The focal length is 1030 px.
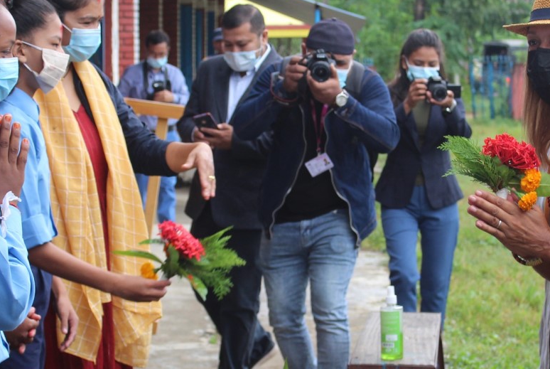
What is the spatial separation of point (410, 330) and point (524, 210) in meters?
2.11

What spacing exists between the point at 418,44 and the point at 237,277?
5.32 ft

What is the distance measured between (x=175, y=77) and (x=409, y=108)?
5.11 metres

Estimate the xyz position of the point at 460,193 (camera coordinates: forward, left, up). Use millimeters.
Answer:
(5846, -1056, -49)

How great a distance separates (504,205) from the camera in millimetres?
2776

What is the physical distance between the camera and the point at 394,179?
5.72 meters

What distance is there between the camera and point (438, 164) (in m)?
5.70

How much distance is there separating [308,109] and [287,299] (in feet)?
2.92

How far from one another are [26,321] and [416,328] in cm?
244

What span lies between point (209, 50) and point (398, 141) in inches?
654

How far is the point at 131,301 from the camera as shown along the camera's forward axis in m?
3.72

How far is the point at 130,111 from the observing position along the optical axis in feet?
13.7

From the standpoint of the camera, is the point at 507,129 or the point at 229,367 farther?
the point at 507,129

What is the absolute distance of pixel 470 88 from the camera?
3164cm

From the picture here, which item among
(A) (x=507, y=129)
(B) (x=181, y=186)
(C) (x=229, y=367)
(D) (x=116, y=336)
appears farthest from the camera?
(A) (x=507, y=129)

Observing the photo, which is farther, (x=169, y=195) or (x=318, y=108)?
(x=169, y=195)

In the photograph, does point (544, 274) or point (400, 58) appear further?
point (400, 58)

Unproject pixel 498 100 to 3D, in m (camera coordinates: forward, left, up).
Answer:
(31.11, -6.79, 2.55)

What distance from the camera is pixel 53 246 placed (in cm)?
322

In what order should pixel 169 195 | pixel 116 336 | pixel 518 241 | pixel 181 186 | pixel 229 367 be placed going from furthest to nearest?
1. pixel 181 186
2. pixel 169 195
3. pixel 229 367
4. pixel 116 336
5. pixel 518 241

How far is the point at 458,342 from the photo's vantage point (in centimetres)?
689

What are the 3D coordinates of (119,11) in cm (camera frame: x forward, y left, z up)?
(1095, 167, 184)

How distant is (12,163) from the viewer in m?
2.71
